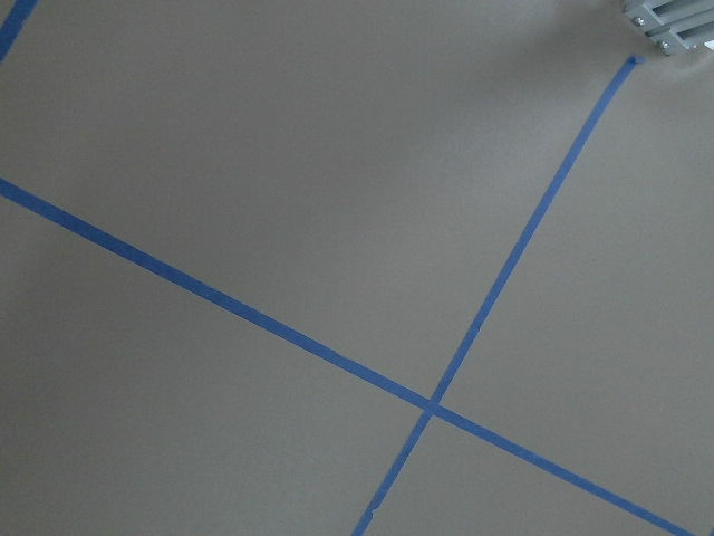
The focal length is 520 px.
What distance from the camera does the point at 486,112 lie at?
421 millimetres

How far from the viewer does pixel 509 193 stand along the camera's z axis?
0.438 metres

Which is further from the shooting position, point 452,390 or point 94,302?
point 452,390

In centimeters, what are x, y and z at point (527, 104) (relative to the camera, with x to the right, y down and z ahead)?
(14.0, -13.8, 43.0)

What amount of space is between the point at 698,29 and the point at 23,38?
49.7 centimetres

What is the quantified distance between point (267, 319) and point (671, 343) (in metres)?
0.396

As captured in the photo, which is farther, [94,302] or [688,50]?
[688,50]

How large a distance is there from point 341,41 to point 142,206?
0.187 metres

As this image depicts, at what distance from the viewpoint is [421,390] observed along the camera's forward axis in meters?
0.443

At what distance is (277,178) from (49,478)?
0.891 ft

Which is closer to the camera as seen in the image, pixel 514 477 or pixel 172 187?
pixel 172 187

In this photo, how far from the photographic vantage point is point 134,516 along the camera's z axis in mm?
392

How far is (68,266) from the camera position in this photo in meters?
0.355

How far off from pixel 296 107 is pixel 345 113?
3.7 cm

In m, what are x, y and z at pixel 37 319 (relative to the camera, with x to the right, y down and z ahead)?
(-0.219, 0.033, 0.354)

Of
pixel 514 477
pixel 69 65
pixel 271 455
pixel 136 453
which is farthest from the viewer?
pixel 514 477

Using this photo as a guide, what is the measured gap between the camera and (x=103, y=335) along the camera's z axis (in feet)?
1.205

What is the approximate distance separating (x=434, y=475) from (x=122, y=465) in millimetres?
257

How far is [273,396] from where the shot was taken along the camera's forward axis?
408 mm

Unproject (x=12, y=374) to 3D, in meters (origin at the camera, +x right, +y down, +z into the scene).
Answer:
(-0.237, 0.071, 0.355)

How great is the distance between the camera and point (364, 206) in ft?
1.331

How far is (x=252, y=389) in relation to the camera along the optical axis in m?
0.403

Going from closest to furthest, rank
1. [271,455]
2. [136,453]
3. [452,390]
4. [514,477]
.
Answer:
[136,453], [271,455], [452,390], [514,477]
